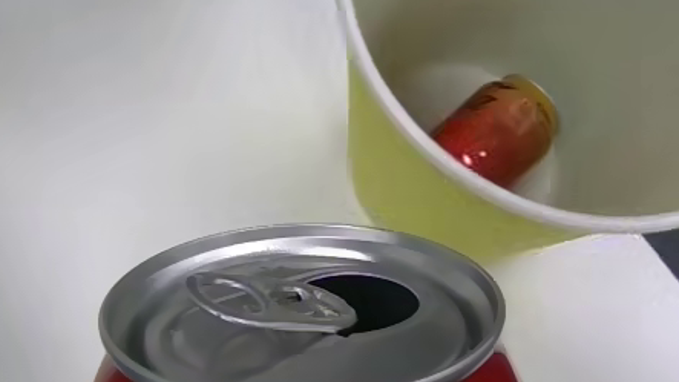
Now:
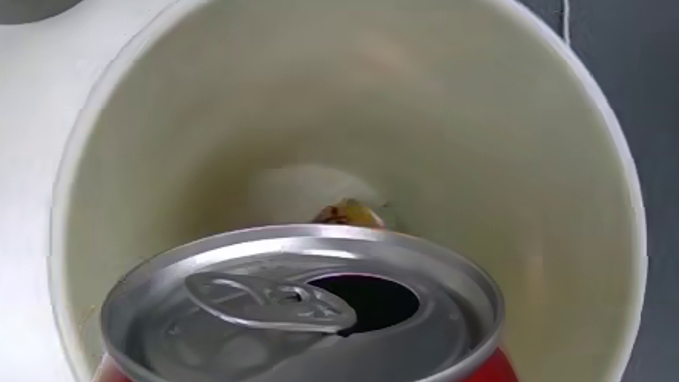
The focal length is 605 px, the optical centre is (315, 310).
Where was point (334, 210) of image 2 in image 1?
[497, 85]
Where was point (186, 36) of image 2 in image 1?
out of view
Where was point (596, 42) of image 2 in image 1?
out of view
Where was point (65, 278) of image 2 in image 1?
out of view
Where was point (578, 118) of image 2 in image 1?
out of view
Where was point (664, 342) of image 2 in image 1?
out of view
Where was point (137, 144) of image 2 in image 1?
out of view
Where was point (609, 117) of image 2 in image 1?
out of view
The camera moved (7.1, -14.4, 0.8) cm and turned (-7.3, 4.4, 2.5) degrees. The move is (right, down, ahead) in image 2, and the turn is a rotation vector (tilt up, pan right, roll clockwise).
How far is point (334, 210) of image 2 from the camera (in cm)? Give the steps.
Match in image 1: (497, 85)
Lens distortion: small
With the camera's turn undone = (497, 85) rotated by (7.3, -4.4, -2.5) degrees = (444, -9)
Parallax in y = -9 - 210 = -219 px
Pixels from centre = -9 - 310 = -319 px
Depth = (focal length · move down - pixels from centre · move ahead) / parallax = (605 · (-14.4) - (-319) · 0.8) / (-219) = (-8712 - (-255.2)) / (-219) = -8456.8 / (-219) = 38.6 cm
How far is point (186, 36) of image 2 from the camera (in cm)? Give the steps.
Match in image 1: out of view, so can't triangulate
Estimated depth ≈ 20.3 cm
